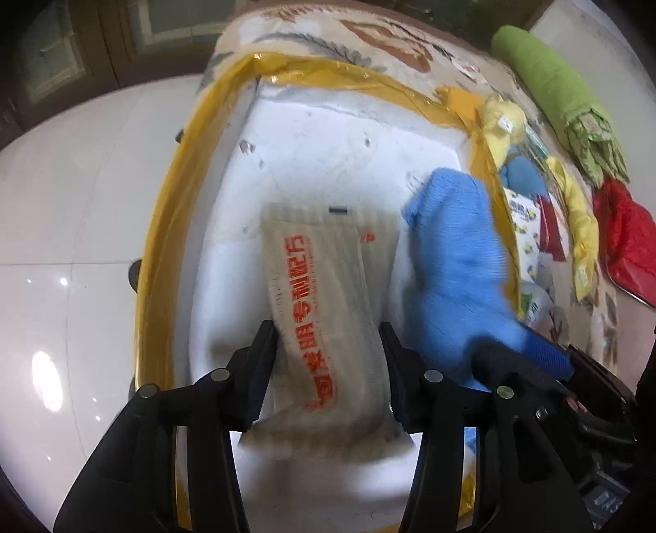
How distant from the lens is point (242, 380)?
0.08 m

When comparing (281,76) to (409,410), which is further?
(281,76)

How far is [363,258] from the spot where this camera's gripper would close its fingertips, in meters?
0.05

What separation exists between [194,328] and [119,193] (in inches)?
27.50

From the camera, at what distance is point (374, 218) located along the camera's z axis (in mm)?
154

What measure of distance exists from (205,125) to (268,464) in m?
0.18

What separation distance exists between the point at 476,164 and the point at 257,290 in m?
0.18

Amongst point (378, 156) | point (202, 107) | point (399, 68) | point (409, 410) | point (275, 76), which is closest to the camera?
point (409, 410)

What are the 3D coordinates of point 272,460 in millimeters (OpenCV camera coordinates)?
(-30, 108, 110)

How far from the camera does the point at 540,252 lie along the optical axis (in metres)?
0.15

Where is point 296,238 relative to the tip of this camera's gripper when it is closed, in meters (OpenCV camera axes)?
(-0.015, -0.051, 0.002)

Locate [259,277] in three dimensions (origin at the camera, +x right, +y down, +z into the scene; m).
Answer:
(-0.035, 0.005, 0.133)

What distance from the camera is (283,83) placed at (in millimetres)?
139

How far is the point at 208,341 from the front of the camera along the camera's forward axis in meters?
0.12

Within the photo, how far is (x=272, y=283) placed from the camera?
4.92 inches

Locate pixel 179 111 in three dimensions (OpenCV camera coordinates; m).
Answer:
(-0.489, -0.530, 0.623)

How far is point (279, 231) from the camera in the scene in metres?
0.13

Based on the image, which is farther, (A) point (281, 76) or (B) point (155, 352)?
(A) point (281, 76)

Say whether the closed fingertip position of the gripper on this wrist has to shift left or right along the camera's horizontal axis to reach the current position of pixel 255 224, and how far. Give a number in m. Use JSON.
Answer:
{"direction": "left", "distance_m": 0.039}

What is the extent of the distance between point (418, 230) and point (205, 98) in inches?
5.64

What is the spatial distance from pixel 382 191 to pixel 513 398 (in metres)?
0.14

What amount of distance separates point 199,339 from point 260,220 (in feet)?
0.24

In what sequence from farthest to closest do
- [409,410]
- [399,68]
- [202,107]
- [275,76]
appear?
[399,68], [275,76], [202,107], [409,410]

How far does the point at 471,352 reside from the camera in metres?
0.09

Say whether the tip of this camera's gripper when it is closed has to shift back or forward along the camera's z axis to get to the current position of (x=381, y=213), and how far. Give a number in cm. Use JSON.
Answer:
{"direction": "forward", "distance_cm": 2.6}

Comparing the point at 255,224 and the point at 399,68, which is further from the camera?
the point at 399,68

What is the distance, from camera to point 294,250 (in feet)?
0.43
